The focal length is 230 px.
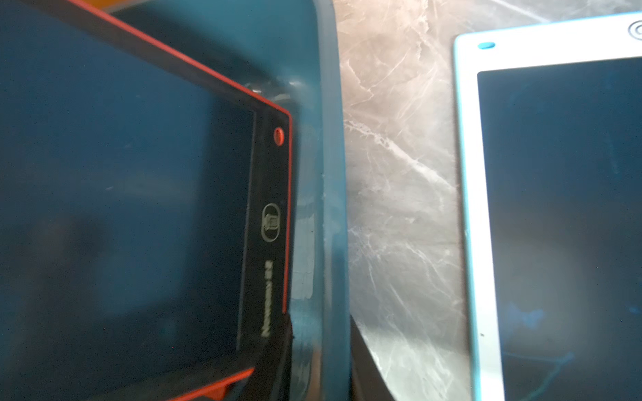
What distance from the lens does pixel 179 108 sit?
113 millimetres

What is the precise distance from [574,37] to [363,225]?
0.550ft

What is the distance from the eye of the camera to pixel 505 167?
0.133 metres

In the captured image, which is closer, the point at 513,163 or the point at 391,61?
the point at 513,163

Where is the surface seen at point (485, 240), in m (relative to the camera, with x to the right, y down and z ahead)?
(0.088, 0.020, 0.126)

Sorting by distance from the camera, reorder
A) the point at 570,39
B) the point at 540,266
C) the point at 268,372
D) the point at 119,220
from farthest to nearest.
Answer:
1. the point at 570,39
2. the point at 540,266
3. the point at 119,220
4. the point at 268,372

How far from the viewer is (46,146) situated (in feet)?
0.263

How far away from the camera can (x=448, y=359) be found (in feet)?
0.400

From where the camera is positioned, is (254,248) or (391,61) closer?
(254,248)

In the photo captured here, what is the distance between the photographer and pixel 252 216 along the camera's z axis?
135 mm

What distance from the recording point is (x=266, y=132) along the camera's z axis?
146 millimetres

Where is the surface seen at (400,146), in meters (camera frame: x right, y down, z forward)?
(0.052, -0.034, 0.152)

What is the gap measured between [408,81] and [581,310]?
148 millimetres

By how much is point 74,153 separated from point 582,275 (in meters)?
0.228

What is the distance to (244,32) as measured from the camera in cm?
14.8

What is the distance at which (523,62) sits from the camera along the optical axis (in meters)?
0.145

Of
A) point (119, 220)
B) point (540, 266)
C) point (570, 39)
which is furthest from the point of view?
point (570, 39)

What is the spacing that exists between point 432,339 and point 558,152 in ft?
0.387

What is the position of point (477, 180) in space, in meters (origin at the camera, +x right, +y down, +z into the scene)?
(0.089, -0.011, 0.133)

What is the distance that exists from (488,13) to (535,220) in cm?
13.7

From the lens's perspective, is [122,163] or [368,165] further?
[368,165]

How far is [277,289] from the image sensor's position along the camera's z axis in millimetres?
132

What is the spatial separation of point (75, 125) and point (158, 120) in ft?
0.093
